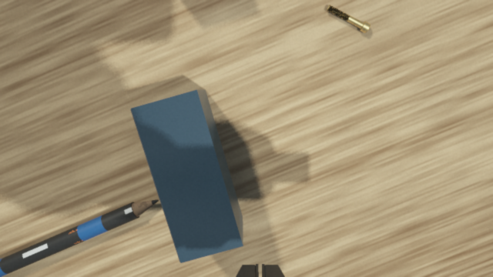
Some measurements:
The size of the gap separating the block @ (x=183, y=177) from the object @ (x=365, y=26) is 6.7 centimetres.
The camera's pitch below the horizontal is 82°.
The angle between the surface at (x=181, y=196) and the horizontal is 0°.
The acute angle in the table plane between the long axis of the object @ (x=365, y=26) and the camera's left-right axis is 27°.
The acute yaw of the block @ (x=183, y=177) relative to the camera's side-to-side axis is 74°.
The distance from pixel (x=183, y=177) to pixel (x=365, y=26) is 10.6 centimetres.
